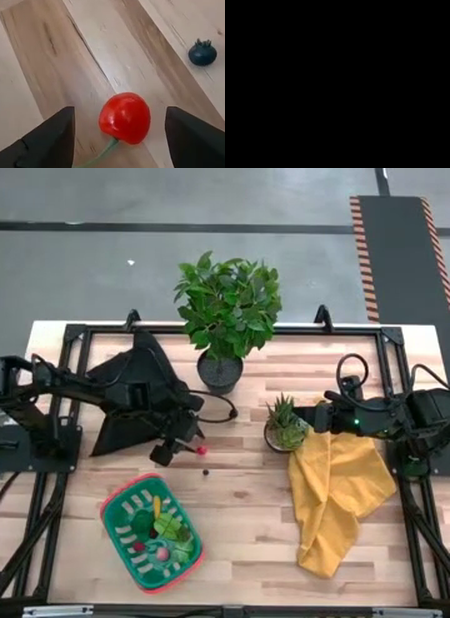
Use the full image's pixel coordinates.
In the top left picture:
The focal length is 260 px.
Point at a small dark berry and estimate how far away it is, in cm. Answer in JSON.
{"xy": [203, 52], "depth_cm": 14.4}
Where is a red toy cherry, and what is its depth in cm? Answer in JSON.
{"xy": [124, 118], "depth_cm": 12.7}
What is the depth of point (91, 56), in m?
0.161
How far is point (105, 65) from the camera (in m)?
0.158
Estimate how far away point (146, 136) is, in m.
0.141
